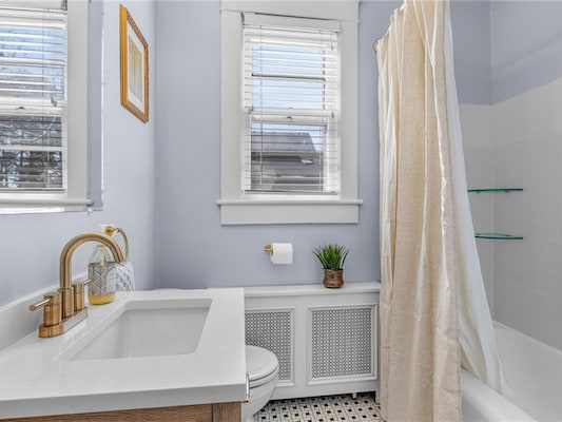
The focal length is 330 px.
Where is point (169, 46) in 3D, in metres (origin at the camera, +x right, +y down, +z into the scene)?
(-0.63, -0.92, 1.85)

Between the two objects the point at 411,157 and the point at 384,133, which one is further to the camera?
the point at 384,133

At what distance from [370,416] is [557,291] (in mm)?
1121

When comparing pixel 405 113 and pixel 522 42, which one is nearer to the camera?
pixel 405 113

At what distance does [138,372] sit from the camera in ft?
1.80

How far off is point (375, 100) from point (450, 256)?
46.7 inches

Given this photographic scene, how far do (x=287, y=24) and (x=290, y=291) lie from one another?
1.51 metres

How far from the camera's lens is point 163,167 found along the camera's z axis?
6.09 feet

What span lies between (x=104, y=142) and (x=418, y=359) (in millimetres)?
1418

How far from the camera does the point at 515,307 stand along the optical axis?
73.0 inches

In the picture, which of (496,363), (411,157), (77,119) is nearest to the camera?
(77,119)

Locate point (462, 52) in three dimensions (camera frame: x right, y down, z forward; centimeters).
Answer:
(115, -101, 206)

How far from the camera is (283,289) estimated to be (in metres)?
1.79

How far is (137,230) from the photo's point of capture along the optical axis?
60.2 inches

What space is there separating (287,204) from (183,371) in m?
1.39

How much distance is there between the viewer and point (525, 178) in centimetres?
180

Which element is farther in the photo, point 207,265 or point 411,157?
point 207,265

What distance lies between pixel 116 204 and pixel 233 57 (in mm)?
1089

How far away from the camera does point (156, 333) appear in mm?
980

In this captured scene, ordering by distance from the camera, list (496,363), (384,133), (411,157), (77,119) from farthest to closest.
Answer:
(384,133)
(411,157)
(496,363)
(77,119)

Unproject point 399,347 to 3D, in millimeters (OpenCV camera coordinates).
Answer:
(515, 594, 1419)

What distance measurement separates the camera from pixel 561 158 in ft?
5.24

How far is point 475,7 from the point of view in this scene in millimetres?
2070
